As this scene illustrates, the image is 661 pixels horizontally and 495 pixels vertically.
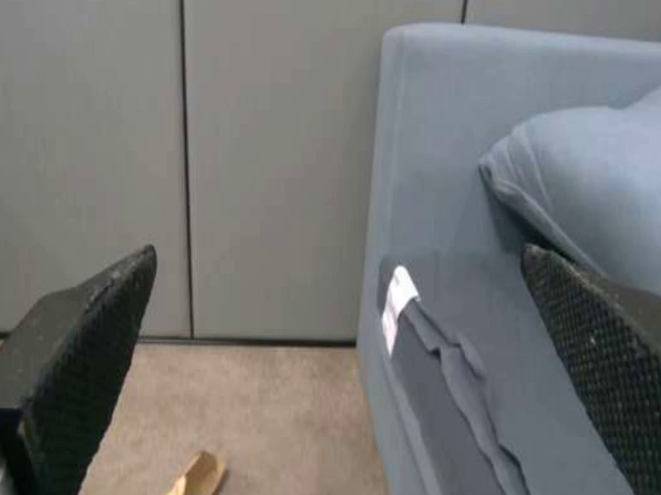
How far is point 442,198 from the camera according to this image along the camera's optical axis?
771 mm

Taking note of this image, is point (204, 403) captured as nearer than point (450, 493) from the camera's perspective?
No

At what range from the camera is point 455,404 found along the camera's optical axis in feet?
1.411

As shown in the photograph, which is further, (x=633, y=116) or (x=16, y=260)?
(x=16, y=260)

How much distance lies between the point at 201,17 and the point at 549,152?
2.105ft

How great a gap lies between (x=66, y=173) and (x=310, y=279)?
22.58 inches

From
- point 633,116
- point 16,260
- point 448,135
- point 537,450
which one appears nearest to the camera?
point 537,450

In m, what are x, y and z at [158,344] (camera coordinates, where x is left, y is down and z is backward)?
(0.436, 0.184, -1.012)

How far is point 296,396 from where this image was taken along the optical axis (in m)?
0.914

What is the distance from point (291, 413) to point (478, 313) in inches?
19.16

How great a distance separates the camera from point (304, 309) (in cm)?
103.1

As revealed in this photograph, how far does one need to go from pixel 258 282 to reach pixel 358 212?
10.73 inches

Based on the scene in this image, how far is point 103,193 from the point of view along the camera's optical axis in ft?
2.909

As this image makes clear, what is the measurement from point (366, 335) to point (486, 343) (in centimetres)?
40.7

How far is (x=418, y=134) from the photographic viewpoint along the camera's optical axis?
2.428 ft

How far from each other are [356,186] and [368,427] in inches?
15.42

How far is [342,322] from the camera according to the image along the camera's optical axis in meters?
1.051

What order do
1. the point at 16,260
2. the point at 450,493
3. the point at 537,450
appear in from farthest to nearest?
the point at 16,260
the point at 450,493
the point at 537,450

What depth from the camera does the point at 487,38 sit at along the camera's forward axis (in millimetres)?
731

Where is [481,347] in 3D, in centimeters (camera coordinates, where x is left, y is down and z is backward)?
(-16.0, 8.0, -45.3)

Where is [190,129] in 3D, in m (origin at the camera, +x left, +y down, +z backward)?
(0.300, -0.188, -0.867)

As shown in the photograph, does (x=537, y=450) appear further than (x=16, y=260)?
No

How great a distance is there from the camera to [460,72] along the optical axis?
28.57 inches
